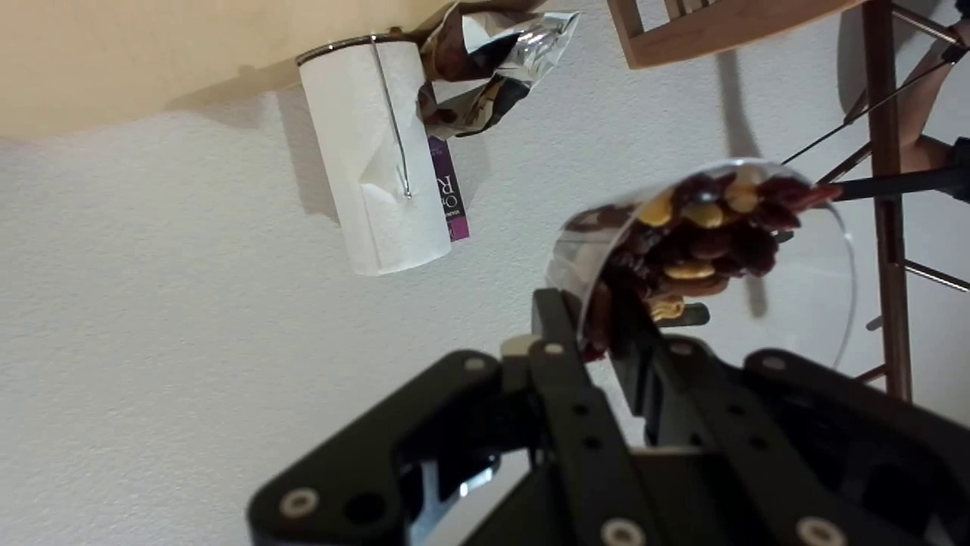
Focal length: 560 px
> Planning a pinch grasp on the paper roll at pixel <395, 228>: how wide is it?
Somewhere near 139 mm.
